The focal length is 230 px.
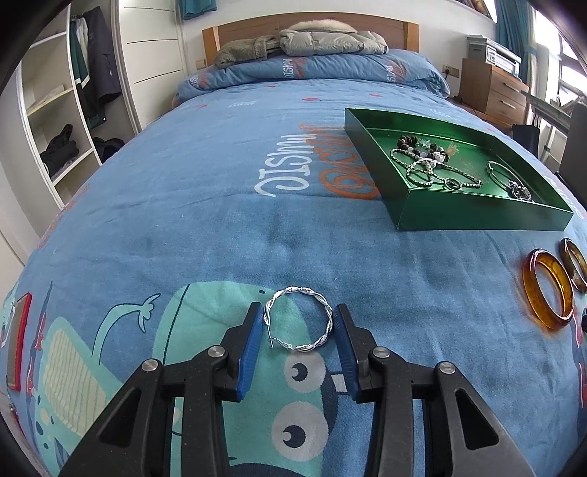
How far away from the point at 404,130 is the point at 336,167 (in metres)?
0.18

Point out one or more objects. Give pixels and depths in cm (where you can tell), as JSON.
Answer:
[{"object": "darker brown bangle", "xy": [576, 264]}, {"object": "bed", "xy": [220, 206], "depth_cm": 18.4}, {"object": "thin silver bangle", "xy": [508, 178]}, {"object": "green tray", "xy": [473, 217], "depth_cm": 13.6}, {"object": "beaded bracelet", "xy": [422, 144]}, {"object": "twisted silver hoop", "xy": [299, 318]}]

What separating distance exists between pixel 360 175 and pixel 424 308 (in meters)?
0.14

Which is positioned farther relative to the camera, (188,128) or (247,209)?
(188,128)

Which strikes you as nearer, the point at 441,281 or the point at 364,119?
the point at 441,281

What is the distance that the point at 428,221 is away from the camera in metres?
0.14

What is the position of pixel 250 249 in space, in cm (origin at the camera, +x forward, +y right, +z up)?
(15.1, -3.3, 0.0)

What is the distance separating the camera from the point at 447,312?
0.11 metres

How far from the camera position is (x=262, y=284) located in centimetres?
13.3

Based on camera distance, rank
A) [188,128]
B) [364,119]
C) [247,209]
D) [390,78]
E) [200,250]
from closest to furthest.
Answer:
[200,250] → [247,209] → [364,119] → [188,128] → [390,78]

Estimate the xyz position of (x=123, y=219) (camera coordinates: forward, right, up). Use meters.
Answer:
(0.196, -0.196, 0.034)

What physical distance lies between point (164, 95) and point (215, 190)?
61.50 inches

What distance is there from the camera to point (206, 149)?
0.28 metres

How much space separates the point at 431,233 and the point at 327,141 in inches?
7.03

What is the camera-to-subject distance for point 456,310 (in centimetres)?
10.9

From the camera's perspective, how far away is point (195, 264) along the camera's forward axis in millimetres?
147

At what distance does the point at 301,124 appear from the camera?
317 mm

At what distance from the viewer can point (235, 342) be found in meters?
0.08
